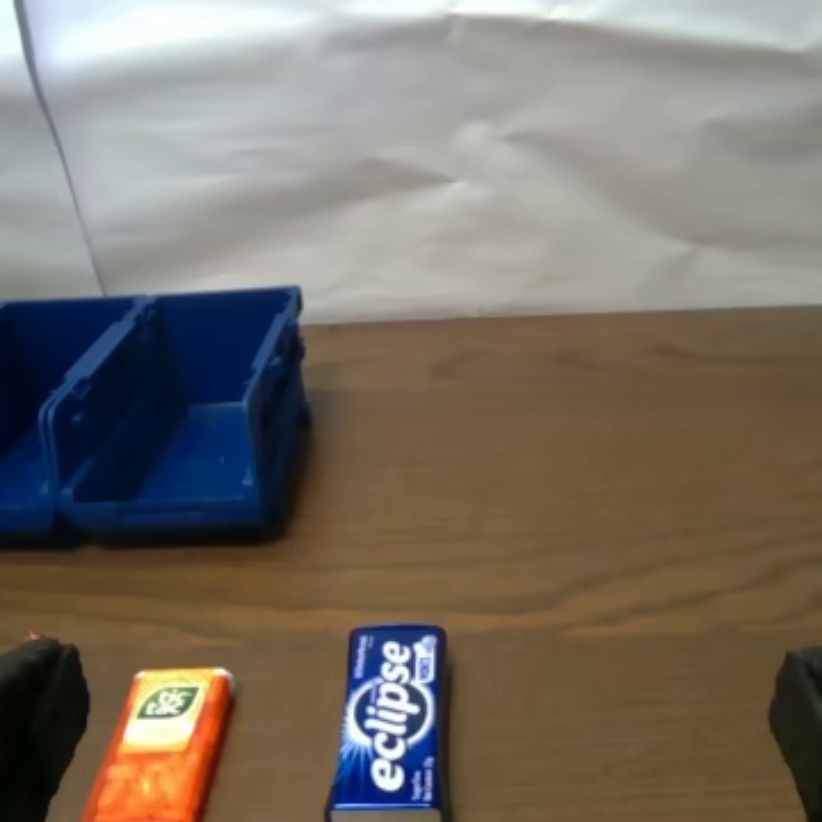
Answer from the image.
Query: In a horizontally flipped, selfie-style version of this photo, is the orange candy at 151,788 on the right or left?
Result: Right
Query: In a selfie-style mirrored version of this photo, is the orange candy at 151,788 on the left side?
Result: No
